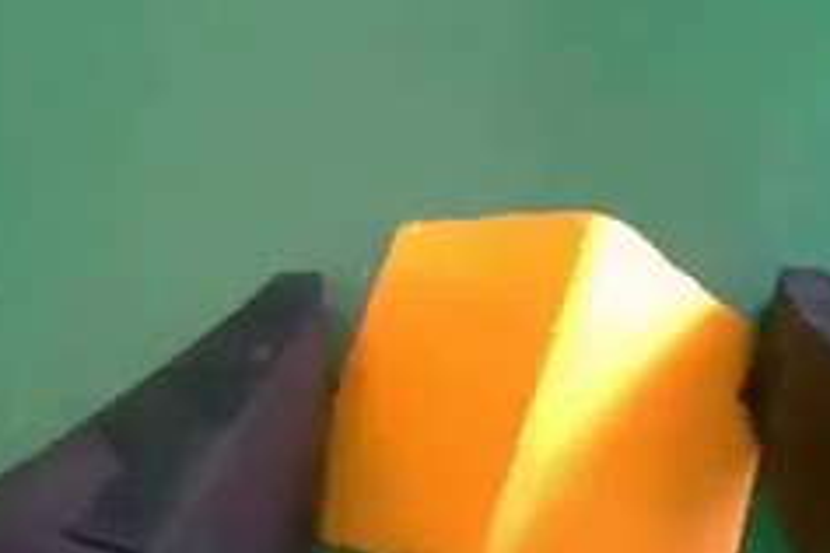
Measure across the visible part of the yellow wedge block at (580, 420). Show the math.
True size: about 3.8 cm
Edges: (356, 341), (755, 483)
Size in pixels = sqrt((755 - 356)^2 + (483 - 341)^2) = 424 px
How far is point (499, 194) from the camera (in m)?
0.107
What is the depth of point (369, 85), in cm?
11.0
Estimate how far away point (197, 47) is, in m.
0.112
